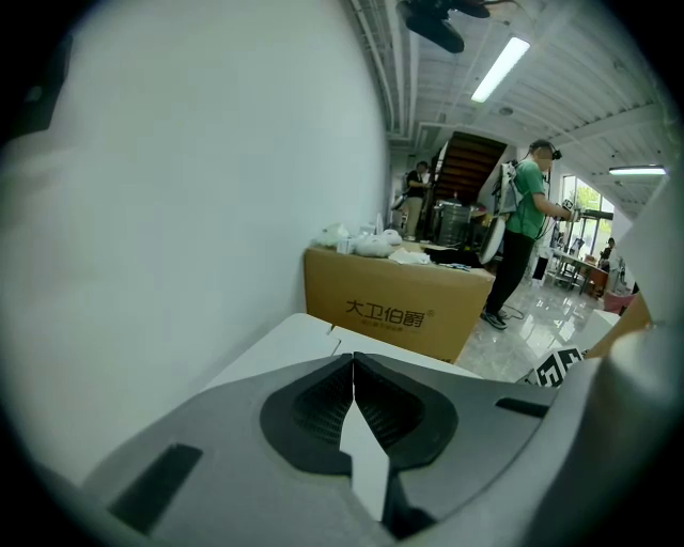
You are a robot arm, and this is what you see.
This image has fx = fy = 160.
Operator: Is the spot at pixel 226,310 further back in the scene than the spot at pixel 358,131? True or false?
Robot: false
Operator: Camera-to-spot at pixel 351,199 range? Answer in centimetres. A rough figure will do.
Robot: about 122 cm
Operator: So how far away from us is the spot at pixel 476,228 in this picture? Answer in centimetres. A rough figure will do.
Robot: about 231 cm
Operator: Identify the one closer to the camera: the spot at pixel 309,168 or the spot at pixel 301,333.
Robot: the spot at pixel 301,333
